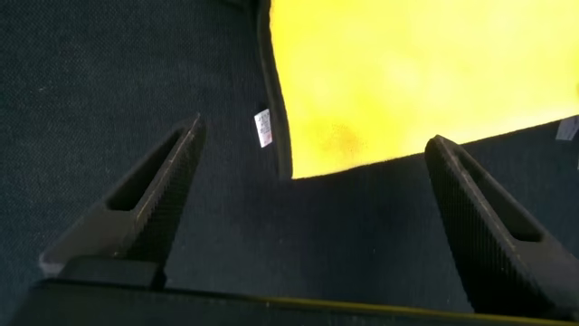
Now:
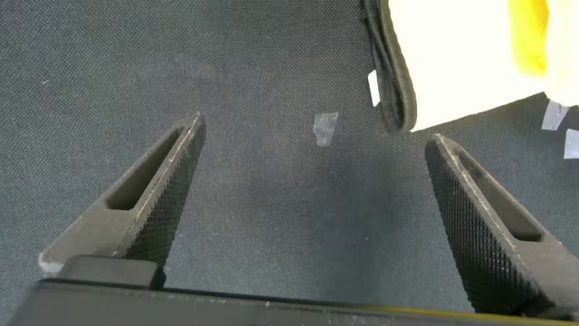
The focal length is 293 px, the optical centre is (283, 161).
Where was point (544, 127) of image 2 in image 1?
[558, 137]
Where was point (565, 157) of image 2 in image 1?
[577, 168]
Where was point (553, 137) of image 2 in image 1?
[566, 148]
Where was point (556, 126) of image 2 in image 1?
[572, 136]
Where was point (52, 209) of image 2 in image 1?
[50, 220]
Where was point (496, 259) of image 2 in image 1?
on the gripper
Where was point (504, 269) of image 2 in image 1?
on the gripper
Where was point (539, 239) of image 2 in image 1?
on the gripper
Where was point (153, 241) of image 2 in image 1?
on the gripper
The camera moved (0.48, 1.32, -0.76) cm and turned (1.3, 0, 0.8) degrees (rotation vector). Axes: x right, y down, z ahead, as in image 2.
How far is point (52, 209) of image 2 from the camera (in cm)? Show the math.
Match in image 1: (50, 220)
Lens distortion: small
With the camera's turn undone = (50, 220) rotated by (-1.3, 0, -0.8) degrees = (50, 230)
Parallax in y = 230 - 209 = 21 px
Pixels from centre = 230 - 161 = 69 px
Depth = (focal length * move down - pixels from centre * move ahead) / parallax = (293 * 1.32 - 69 * (-0.76)) / 21 = (386.76 - (-52.44)) / 21 = 439.2 / 21 = 20.9 cm
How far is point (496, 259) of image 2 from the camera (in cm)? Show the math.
Match in image 1: it moves with the camera, so can't triangulate
Depth ≈ 7.6 cm
